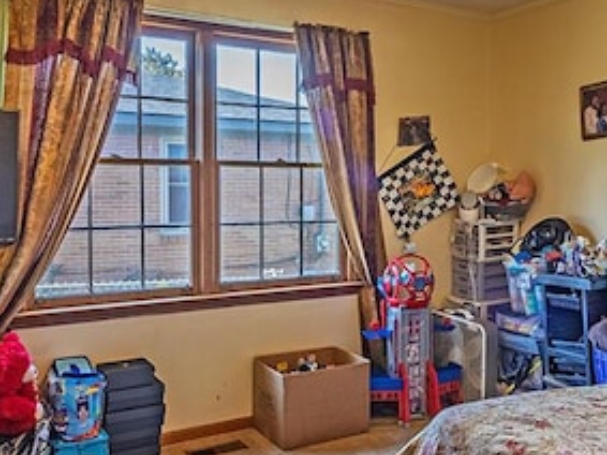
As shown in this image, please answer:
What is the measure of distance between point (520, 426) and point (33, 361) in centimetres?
250

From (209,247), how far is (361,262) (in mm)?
879

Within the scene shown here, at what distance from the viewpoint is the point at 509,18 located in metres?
4.53

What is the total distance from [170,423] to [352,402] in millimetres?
932

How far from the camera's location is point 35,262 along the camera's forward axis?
3381 millimetres

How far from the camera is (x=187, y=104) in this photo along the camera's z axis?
387 centimetres

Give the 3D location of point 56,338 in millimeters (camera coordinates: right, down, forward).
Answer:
(-1136, 515, 3541)

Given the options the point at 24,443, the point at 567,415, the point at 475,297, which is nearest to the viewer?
the point at 567,415

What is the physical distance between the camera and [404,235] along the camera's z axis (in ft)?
14.3

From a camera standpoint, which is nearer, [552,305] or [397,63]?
[552,305]

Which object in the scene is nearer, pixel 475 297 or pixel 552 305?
pixel 552 305

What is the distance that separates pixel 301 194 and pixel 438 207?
91cm

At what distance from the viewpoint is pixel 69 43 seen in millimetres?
3421

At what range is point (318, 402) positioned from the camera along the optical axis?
365cm

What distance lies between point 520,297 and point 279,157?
5.28 ft

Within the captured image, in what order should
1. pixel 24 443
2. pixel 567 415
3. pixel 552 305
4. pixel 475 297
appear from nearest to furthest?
1. pixel 567 415
2. pixel 24 443
3. pixel 552 305
4. pixel 475 297

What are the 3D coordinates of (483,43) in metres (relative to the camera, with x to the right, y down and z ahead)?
(1.22, -1.24, 4.67)

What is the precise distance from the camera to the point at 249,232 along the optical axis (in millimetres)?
4042

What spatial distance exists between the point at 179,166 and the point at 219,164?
0.22 meters

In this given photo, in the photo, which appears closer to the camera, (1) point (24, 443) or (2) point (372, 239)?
(1) point (24, 443)

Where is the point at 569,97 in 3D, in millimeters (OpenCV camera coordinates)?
(1599, -779, 4089)

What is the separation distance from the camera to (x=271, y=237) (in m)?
4.10

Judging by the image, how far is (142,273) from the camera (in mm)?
3797
